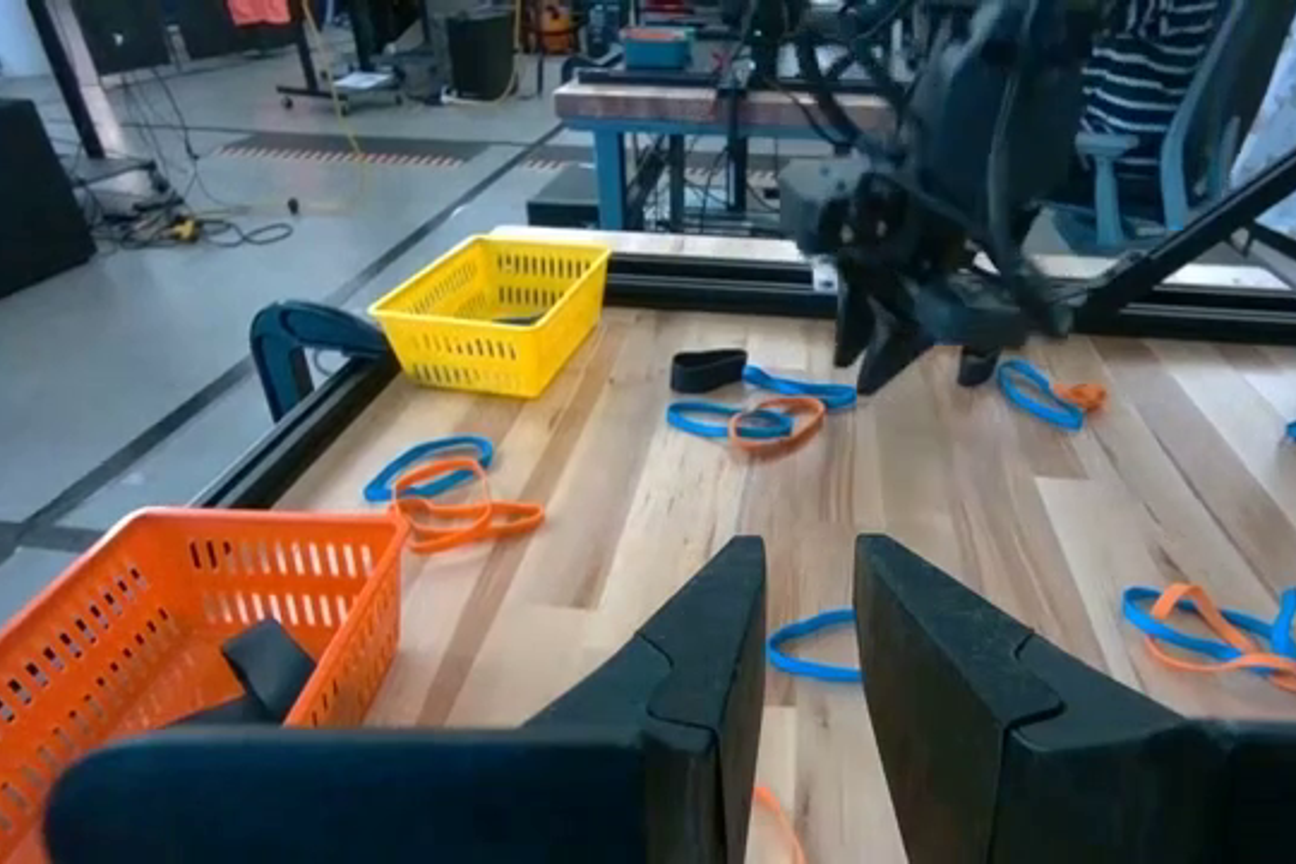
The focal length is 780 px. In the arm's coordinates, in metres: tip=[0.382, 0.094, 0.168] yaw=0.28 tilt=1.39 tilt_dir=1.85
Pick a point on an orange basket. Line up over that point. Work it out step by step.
Orange basket: pixel (104, 663)
Spot straight below the gripper: below the picture
Error right in the picture ~ -0.247 m
Error up in the picture ~ 0.117 m
Picture right, in the arm's axes = (cos(yaw), sin(yaw)) = (cos(0.28), sin(0.28)) = (0.961, 0.276)
Picture up, in the arm's axes = (-sin(yaw), cos(yaw)) = (-0.276, 0.961)
Move = error right * picture right + error up * picture up = -0.247 * (0.961, 0.276) + 0.117 * (-0.276, 0.961) = (-0.270, 0.044) m
Goal = tip + move = (0.382, 0.094) + (-0.270, 0.044) = (0.112, 0.138) m
Length of the move = sqrt((-0.270)**2 + 0.044**2) = 0.274 m
Lined up before moving (within 0.02 m)? 0.274 >= 0.02, so no
